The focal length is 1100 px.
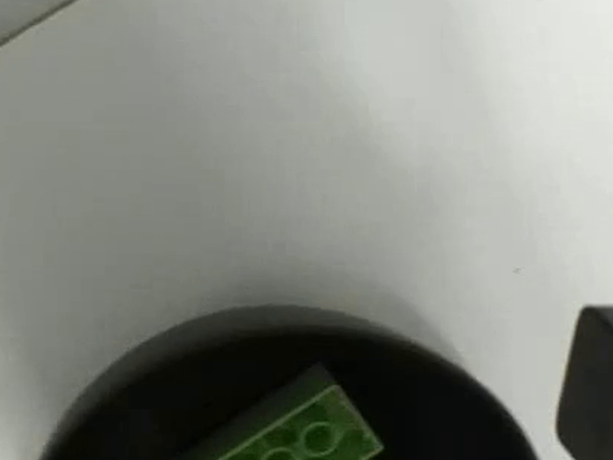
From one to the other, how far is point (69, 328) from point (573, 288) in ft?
0.573

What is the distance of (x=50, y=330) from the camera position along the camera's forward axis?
0.373 m

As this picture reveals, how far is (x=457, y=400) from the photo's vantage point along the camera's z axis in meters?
0.354

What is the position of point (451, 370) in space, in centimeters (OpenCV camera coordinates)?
(4.1, 4.1, 33.5)

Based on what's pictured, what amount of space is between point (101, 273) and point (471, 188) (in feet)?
0.418

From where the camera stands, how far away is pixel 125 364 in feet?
1.166

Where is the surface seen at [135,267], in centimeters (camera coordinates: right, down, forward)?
(-5.8, 1.3, 37.3)

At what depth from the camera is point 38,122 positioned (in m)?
0.354

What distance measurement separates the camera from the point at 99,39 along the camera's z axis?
0.355 metres

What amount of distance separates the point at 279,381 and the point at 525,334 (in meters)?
0.088

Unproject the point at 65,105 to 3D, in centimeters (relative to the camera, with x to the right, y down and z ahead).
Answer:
(-7.8, -4.1, 35.5)

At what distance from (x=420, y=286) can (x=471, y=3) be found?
95 mm

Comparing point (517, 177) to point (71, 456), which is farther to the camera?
point (517, 177)

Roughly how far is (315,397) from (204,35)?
0.417 ft

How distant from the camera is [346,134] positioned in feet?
1.239

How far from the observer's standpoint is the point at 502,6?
377mm

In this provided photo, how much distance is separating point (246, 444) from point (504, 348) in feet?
0.319

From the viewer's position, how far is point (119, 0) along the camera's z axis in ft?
1.165

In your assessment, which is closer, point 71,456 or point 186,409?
point 71,456

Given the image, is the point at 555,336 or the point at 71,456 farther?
the point at 555,336

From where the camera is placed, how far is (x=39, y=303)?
0.369 metres
